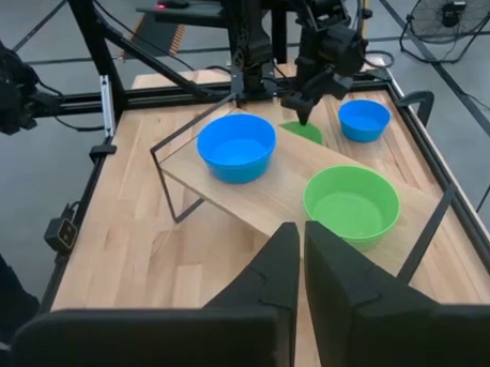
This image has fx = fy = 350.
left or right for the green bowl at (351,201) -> right
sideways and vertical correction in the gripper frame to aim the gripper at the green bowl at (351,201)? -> right 101 mm and down 143 mm
